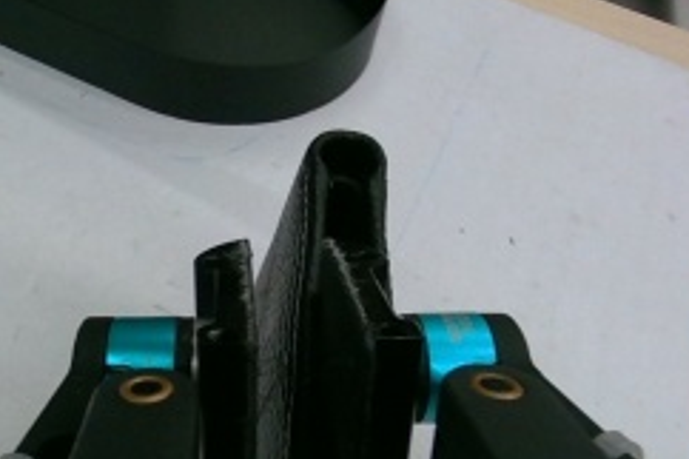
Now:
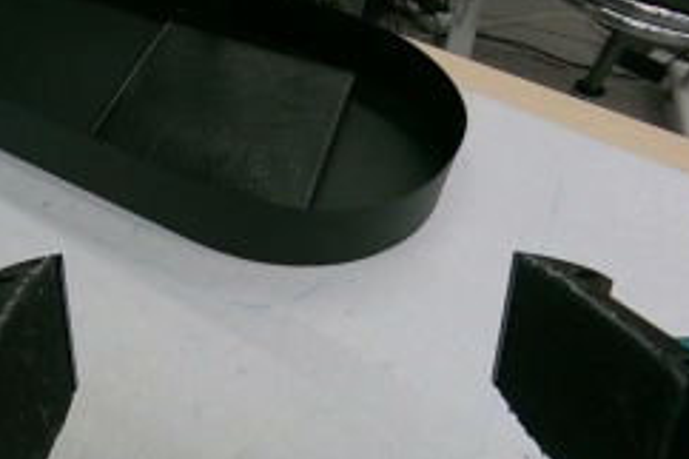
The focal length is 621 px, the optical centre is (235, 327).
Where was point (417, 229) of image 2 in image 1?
[345, 89]
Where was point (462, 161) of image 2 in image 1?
[393, 26]
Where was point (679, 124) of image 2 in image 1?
[670, 12]
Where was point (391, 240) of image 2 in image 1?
[320, 100]
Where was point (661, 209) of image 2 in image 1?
[580, 72]
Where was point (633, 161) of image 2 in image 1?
[561, 28]
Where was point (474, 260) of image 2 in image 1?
[395, 119]
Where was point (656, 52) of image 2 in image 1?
out of view
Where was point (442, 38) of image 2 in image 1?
out of view
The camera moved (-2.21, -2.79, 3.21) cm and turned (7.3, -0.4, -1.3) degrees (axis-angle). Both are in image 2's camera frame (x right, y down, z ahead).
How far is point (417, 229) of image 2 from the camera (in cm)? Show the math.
Match in image 1: (345, 89)
Lens distortion: small
Corrected for the turn = (345, 89) rotated by (-7.3, 0.4, 1.3) degrees = (349, 178)
Parallax in x = 349 - 417 = -68 px
Pixels from centre = 349 - 235 = 114 px
Depth = (focal length · move right - pixels from centre · move ahead) / parallax = (621 · (-2.21) - 114 · 3.21) / (-68) = (-1372.41 - 365.94) / (-68) = -1738.35 / (-68) = 25.6 cm
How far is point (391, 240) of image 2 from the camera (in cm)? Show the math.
Match in image 1: (320, 100)
Lens distortion: small
Corrected for the turn = (320, 100) rotated by (-7.3, 0.4, 1.3) degrees = (325, 188)
Parallax in x = 325 - 391 = -66 px
Pixels from centre = 325 - 235 = 90 px
Depth = (focal length · move right - pixels from centre · move ahead) / parallax = (621 · (-2.21) - 90 · 3.21) / (-66) = (-1372.41 - 288.9) / (-66) = -1661.31 / (-66) = 25.2 cm
